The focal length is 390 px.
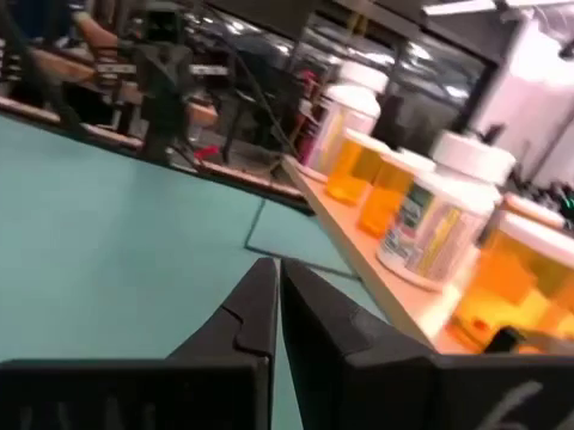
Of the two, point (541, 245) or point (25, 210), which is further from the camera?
point (25, 210)

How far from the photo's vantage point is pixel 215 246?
509 mm

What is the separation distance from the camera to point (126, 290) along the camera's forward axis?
0.353m

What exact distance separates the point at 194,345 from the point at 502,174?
0.815 feet

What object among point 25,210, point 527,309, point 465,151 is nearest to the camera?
point 527,309

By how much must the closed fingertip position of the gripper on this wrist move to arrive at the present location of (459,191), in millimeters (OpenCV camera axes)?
(104, -32, 134)

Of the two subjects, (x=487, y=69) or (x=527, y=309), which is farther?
(x=487, y=69)

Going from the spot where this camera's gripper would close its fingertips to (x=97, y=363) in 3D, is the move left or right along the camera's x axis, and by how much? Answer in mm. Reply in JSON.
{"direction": "left", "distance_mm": 16}

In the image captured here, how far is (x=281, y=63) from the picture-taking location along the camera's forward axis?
3.516m

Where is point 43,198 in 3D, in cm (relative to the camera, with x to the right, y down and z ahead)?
(-29.2, -1.9, 43.6)

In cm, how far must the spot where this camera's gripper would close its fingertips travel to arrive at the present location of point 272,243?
49.5

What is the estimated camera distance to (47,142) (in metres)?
0.613

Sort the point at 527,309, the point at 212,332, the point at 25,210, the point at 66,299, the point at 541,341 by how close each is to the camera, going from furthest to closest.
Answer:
the point at 25,210, the point at 66,299, the point at 527,309, the point at 541,341, the point at 212,332

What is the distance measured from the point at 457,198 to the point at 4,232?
0.392m

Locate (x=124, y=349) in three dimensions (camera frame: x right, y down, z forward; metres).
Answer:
(-0.127, 0.105, 0.290)

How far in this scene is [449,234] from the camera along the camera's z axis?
246mm

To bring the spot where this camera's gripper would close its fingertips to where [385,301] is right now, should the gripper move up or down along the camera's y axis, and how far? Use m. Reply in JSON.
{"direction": "down", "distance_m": 0.033}

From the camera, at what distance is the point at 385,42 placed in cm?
366.3

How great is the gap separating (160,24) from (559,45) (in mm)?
4186

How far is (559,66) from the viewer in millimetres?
3660

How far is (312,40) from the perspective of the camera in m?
3.531

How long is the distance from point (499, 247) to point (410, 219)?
0.065m

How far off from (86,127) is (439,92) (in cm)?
375.0

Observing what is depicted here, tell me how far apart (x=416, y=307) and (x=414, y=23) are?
13.082 ft

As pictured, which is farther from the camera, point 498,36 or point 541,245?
point 498,36

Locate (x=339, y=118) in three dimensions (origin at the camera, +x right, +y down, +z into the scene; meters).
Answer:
(0.056, -0.106, 0.432)

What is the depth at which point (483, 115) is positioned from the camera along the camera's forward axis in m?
3.819
